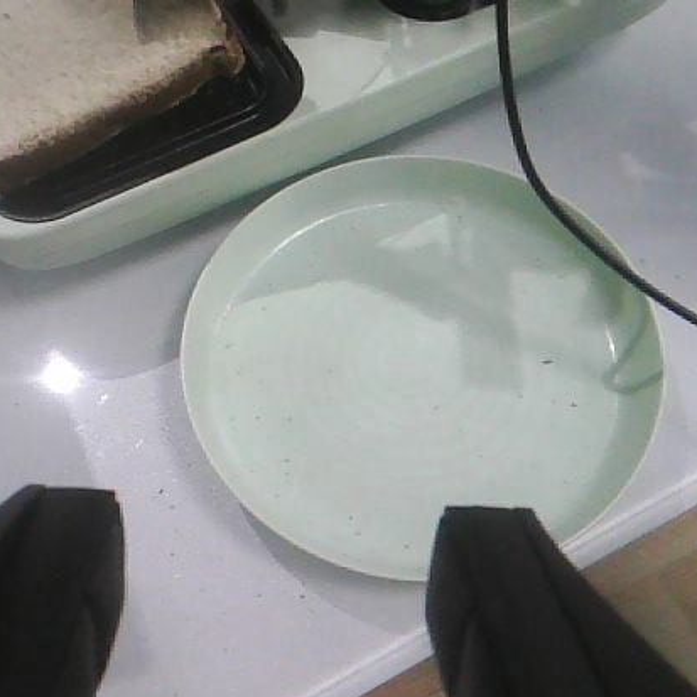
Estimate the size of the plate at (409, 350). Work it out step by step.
Physical size ≈ 18.1 cm
Edges: (251, 214), (578, 532)
Apparent size = √((578 − 251)² + (532 − 214)²) = 456 px
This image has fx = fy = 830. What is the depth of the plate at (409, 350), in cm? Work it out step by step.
Depth = focal length × physical size ÷ apparent size = 830 × 18.1 ÷ 456 = 32.9 cm
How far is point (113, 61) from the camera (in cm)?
32.6
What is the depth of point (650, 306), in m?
0.324
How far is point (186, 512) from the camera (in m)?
0.324
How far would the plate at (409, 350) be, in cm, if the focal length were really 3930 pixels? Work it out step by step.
Depth = focal length × physical size ÷ apparent size = 3930 × 18.1 ÷ 456 = 156.0 cm
